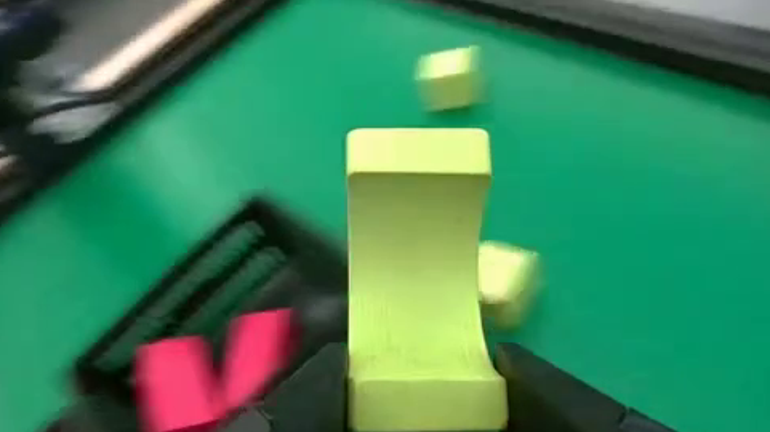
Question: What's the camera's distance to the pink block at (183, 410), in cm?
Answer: Approx. 25.5 cm

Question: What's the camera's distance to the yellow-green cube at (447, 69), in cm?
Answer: Approx. 35.4 cm

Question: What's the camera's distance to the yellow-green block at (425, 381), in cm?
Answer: Approx. 9.3 cm

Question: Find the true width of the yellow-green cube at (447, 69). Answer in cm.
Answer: Approx. 4.1 cm

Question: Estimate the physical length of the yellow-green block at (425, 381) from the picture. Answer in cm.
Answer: Approx. 5.8 cm

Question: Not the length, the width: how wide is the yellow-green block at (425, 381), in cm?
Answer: Approx. 2.8 cm

